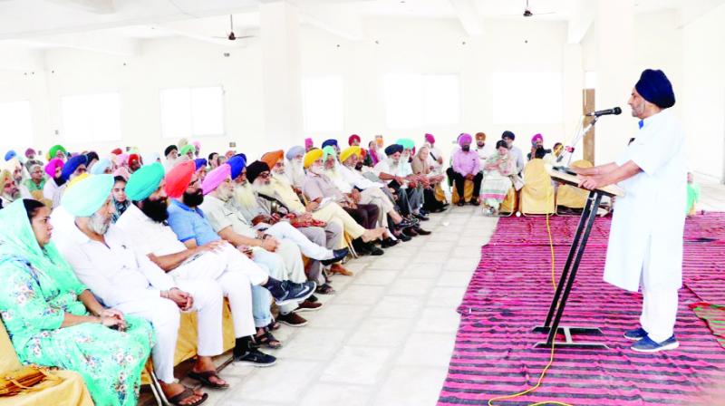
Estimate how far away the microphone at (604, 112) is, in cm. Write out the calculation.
Edge pixels: (586, 114), (622, 110)
Actual span across the view ≈ 16.9 cm
Span in the image = sqrt((622 - 586)^2 + (114 - 110)^2) = 36 px
Focal length ≈ 640 px
Depth = focal length * actual span / span in the image = 640 * 16.9 / 36 = 300.4 cm
